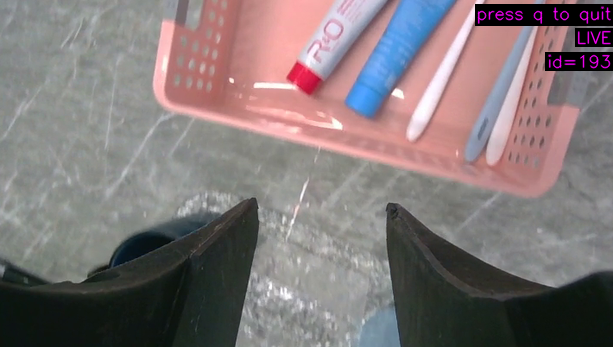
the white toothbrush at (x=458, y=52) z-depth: 306 millimetres
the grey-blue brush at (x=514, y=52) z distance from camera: 286 millimetres
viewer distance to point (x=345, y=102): 317 millimetres
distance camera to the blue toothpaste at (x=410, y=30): 298 millimetres
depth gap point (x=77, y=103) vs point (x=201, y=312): 314 millimetres
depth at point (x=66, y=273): 435 millimetres
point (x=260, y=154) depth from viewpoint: 367 millimetres
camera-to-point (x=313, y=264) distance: 368 millimetres
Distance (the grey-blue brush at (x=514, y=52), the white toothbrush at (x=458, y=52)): 44 millimetres
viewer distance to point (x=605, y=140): 297 millimetres
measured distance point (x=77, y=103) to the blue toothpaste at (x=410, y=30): 344 millimetres
